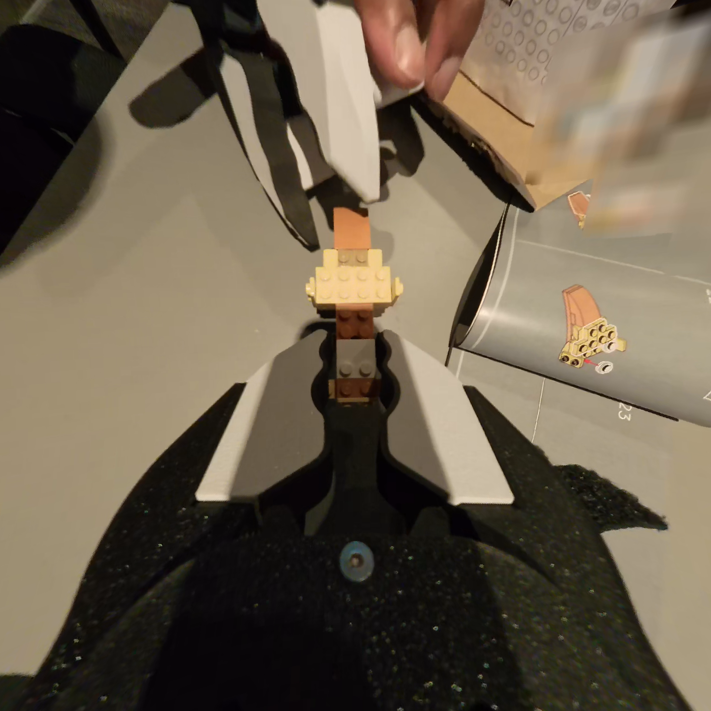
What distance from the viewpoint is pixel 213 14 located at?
0.133 m

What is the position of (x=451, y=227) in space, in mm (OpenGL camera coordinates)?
(60, 81, -188)

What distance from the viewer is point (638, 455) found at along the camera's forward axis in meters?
0.157

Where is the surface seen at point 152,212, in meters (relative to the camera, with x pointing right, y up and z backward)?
(-0.125, 0.088, -0.183)

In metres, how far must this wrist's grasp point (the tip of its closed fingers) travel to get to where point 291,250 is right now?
0.076

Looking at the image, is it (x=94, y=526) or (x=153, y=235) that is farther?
(x=153, y=235)

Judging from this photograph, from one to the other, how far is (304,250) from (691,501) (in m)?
0.250

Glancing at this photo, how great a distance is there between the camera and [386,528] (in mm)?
150

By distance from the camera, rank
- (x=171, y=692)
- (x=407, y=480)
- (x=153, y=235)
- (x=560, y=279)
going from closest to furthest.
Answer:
(x=171, y=692), (x=407, y=480), (x=560, y=279), (x=153, y=235)

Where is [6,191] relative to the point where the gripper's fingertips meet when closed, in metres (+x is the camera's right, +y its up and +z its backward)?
(-0.230, 0.099, -0.053)

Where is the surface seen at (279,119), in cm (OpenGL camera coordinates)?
(-3.9, 11.9, -15.0)

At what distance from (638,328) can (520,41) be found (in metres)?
0.178

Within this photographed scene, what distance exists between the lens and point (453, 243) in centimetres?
18.5

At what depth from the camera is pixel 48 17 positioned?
1.178 m

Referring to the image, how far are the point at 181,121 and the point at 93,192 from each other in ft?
0.239

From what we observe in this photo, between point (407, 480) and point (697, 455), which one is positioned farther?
point (697, 455)

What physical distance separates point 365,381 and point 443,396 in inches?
1.50

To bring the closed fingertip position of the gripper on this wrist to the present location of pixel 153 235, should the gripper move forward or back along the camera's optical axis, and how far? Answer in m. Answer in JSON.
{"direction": "forward", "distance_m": 0.036}

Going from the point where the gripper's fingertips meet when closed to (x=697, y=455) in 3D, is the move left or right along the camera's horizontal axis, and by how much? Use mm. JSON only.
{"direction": "right", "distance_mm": 183}

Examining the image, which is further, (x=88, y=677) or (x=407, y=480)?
(x=407, y=480)

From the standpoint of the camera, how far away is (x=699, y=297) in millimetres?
138

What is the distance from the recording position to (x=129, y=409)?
6.21 inches

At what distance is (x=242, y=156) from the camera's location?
0.636ft

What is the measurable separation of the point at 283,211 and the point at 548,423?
0.180 meters

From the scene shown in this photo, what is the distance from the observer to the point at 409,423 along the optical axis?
0.266 feet

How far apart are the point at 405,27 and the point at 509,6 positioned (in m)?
0.126

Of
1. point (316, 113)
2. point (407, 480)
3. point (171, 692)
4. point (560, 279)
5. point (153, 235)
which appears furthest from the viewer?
point (153, 235)
